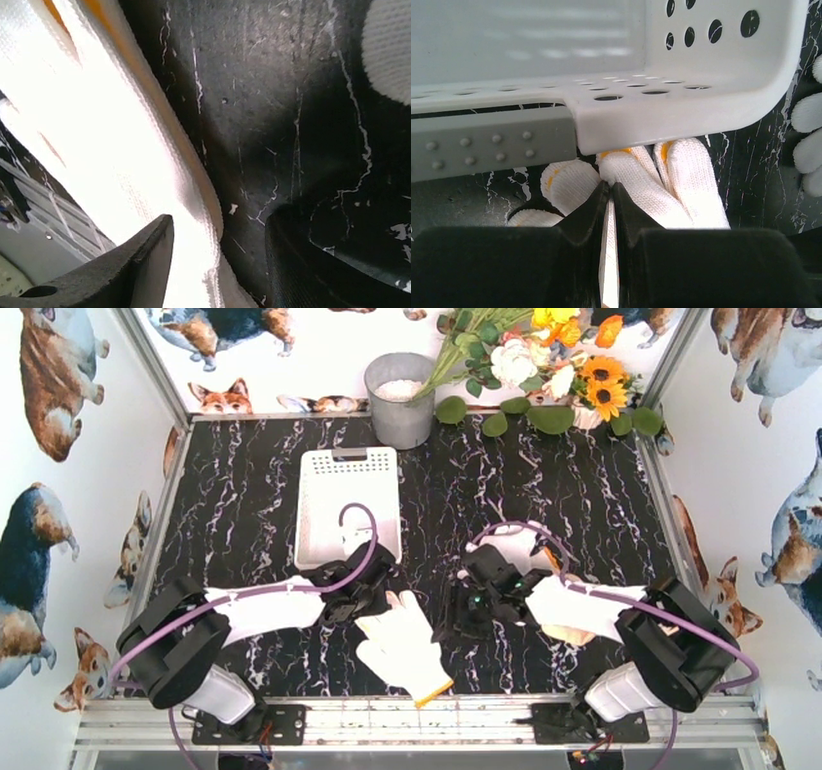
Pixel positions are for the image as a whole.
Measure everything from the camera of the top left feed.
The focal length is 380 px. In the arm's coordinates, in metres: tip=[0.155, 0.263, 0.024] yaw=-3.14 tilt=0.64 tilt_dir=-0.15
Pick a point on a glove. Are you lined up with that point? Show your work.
Glove: pixel (99, 140)
Spot straight below the gripper: (238, 203)
Error right in the picture ≈ -0.071 m
Error up in the picture ≈ 0.006 m
Picture right, in the arm's axes = (cos(yaw), sin(yaw)) = (cos(-3.14), sin(-3.14)) = (-1.000, -0.002)
Picture up, in the arm's axes = (-sin(yaw), cos(yaw)) = (0.002, -1.000)
Move = error right × picture right + error up × picture up = -0.071 × (-1.000, -0.002) + 0.006 × (0.002, -1.000) = (0.071, -0.006) m
Goal = tip + move = (0.155, 0.263) + (0.071, -0.006) = (0.226, 0.257) m
Length of the move = √(0.071² + (-0.006)²) = 0.071 m
Lined up (within 0.02 m)? 0.071 ≥ 0.02, so no
